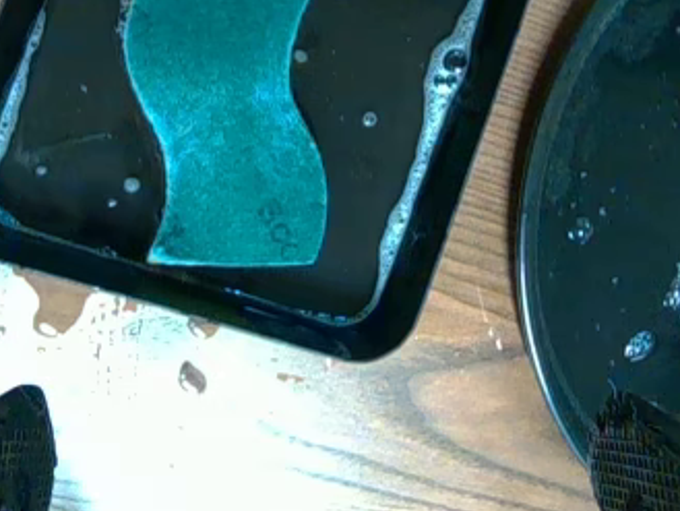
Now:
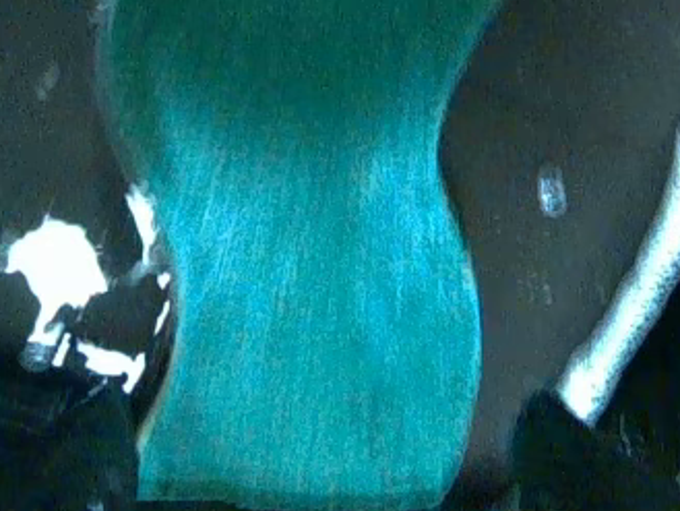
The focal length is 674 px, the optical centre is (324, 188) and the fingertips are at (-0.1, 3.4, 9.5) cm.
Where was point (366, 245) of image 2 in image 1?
[257, 131]
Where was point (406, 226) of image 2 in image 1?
[277, 121]
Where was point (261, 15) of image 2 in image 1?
[196, 20]
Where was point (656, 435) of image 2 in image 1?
[431, 227]
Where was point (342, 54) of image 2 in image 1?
[235, 36]
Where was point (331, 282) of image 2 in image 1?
[245, 155]
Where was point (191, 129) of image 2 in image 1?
[168, 76]
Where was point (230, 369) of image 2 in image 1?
[195, 195]
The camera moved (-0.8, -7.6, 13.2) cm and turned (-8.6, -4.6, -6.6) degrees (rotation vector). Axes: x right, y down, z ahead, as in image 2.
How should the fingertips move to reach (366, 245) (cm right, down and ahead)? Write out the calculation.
In image 1: (257, 131)
Lens distortion: small
Without the rotation = (257, 131) rotated by (8.6, 4.6, 6.6) degrees = (323, 23)
Disparity in y = 23 - 245 = -222 px
Pixels from centre = 23 - 188 = -165 px
Depth = (focal length × move down - pixels from centre × move ahead) / disparity = (674 × (-7.6) - (-165) × 13.2) / (-222) = (-5122.4 - (-2178)) / (-222) = -2944.4 / (-222) = 13.3 cm
Right of the camera = (x - centre x) × depth / focal length = (366 - 324) × 13.3 / 674 = 0.8 cm
Down from the camera = (y - centre y) × depth / focal length = (245 - 188) × 13.3 / 674 = 1.1 cm
Offset = (right, down, depth) - fingertips = (0.8, 1.1, 13.3) - (-0.1, 3.4, 9.5) = (0.9, -2.3, 3.8) cm
Between the fingers? no
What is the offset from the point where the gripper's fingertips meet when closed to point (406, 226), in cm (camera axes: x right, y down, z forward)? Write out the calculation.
In image 1: (277, 121)
Lens distortion: small
Without the rotation = (277, 121) rotated by (8.6, 4.6, 6.6) degrees = (345, 15)
Disparity in y = 15 - 226 = -211 px
Pixels from centre = 15 - 188 = -173 px
Depth = (focal length × move down - pixels from centre × move ahead) / disparity = (674 × (-7.6) - (-173) × 13.2) / (-211) = (-5122.4 - (-2283.6)) / (-211) = -2838.8 / (-211) = 13.5 cm
Right of the camera = (x - centre x) × depth / focal length = (406 - 324) × 13.5 / 674 = 1.6 cm
Down from the camera = (y - centre y) × depth / focal length = (226 - 188) × 13.5 / 674 = 0.8 cm
Offset = (right, down, depth) - fingertips = (1.6, 0.8, 13.5) - (-0.1, 3.4, 9.5) = (1.7, -2.6, 4.0) cm
Between the fingers? no
